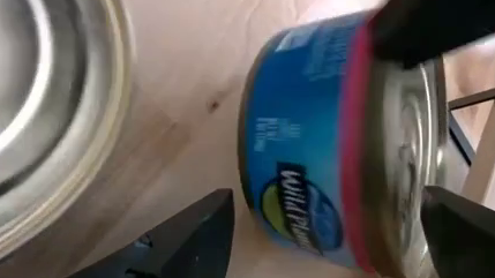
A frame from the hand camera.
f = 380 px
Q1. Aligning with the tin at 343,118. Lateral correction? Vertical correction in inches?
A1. 0.1 inches to the right / 1.2 inches up

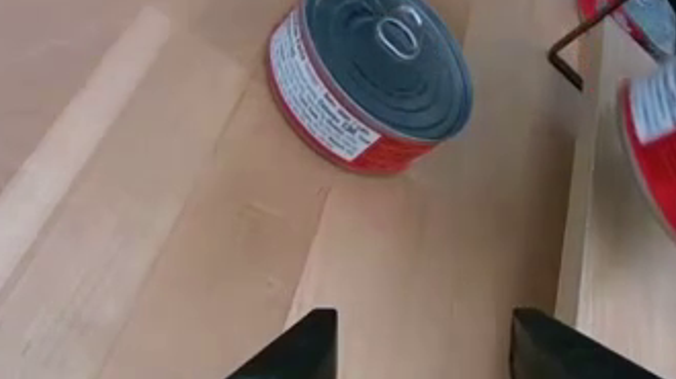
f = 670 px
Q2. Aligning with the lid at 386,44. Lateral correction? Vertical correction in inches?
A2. 0.2 inches to the left / 1.2 inches up

